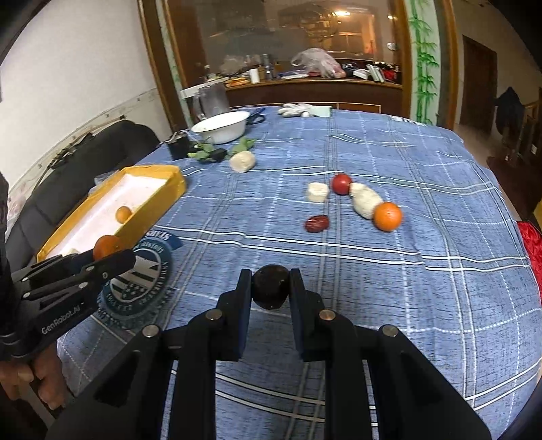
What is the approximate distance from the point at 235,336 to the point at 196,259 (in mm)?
168

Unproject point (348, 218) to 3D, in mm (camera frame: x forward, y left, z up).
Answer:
(231, -93, 6)

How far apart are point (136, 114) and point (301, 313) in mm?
1632

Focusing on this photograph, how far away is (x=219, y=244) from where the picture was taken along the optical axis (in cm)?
23.1

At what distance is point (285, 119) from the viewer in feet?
1.666

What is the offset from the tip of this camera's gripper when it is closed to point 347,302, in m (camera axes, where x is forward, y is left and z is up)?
(0.029, -0.066, -0.030)

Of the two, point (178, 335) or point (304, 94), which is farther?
point (304, 94)

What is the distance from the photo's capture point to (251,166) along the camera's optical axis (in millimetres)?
341

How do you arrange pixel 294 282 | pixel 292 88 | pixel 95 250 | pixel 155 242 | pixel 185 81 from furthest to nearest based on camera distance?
pixel 185 81
pixel 292 88
pixel 155 242
pixel 95 250
pixel 294 282

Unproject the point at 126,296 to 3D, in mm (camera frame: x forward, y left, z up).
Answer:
(191, 164, -84)

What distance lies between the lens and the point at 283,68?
0.852 m

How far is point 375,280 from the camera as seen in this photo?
6.60 inches

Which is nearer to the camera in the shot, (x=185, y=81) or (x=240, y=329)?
(x=240, y=329)

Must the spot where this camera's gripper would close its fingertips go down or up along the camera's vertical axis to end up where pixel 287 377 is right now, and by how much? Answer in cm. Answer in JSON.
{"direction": "down", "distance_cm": 7.6}

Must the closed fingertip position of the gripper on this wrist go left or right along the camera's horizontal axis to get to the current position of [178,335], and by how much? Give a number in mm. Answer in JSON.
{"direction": "left", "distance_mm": 36}

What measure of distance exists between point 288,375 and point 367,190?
203 mm

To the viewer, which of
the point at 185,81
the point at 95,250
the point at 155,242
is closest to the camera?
the point at 95,250

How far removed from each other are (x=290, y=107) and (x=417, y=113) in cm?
72.3

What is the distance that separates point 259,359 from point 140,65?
1.799 m

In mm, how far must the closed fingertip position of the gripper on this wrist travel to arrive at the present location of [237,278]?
74

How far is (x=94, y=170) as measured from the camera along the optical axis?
78.7 cm

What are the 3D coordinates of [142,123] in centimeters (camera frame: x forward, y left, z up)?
(119.3, 91.3, 72.7)

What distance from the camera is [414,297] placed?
0.474 feet

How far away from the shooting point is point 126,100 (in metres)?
1.006

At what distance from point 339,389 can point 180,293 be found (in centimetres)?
18.6

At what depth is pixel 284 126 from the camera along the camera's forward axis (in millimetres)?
472

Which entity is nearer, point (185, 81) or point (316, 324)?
point (316, 324)
